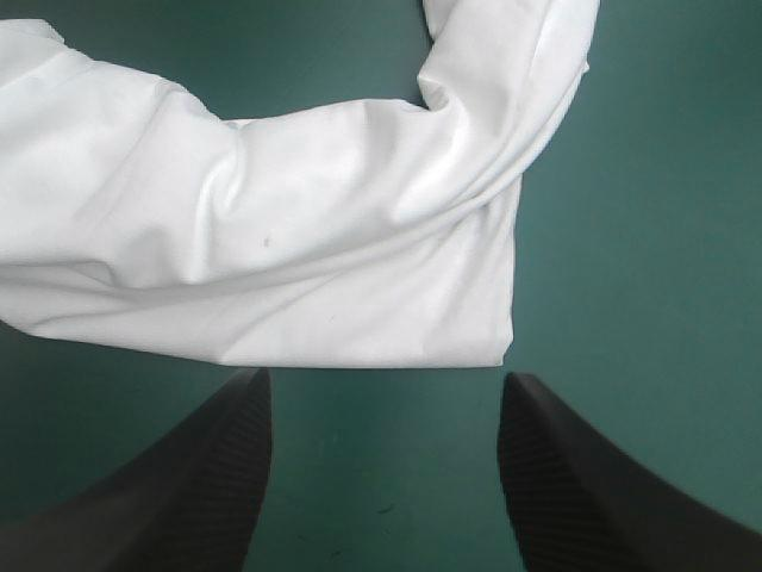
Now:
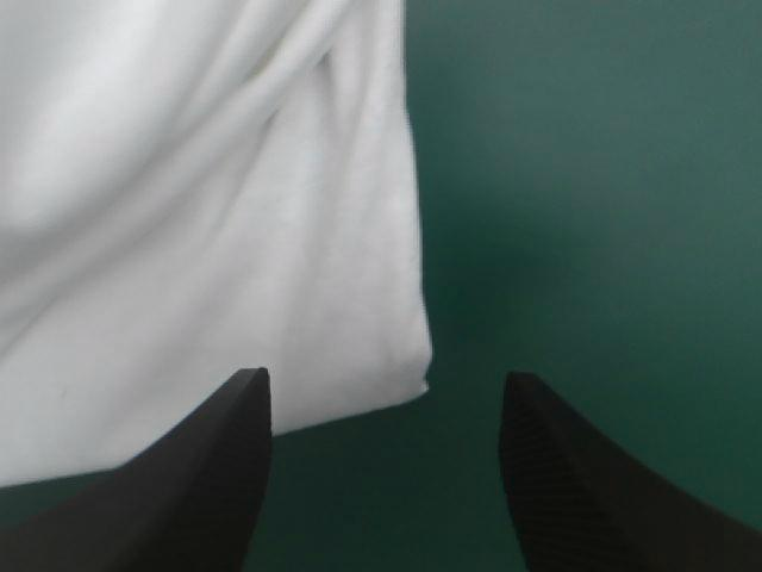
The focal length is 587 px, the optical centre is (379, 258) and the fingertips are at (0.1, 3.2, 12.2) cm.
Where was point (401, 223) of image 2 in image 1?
[507, 275]
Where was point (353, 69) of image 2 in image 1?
[498, 209]
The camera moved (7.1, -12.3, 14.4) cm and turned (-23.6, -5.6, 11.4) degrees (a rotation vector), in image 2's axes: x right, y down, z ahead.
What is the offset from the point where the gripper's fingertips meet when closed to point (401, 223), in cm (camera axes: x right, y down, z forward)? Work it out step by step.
Match in image 1: (507, 275)
Lens distortion: small
Without the rotation = (507, 275) rotated by (23.6, 5.6, -11.4) degrees = (558, -17)
Disparity in y = -17 − 223 = -240 px
Pixels from centre = -17 − 258 = -275 px
Depth = (focal length × move down − pixels from centre × move ahead) ÷ disparity = (587 × (-12.3) − (-275) × 14.4) ÷ (-240) = (-7220.1 − (-3960)) ÷ (-240) = -3260.1 ÷ (-240) = 13.6 cm
Right of the camera = (x − centre x) × depth ÷ focal length = (401 − 379) × 13.6 ÷ 587 = 0.5 cm
Down from the camera = (y − centre y) × depth ÷ focal length = (223 − 258) × 13.6 ÷ 587 = -0.8 cm
Offset = (right, down, depth) − fingertips = (0.5, -0.8, 13.6) − (0.1, 3.2, 12.2) = (0.4, -4.0, 1.4) cm
Between the fingers? no
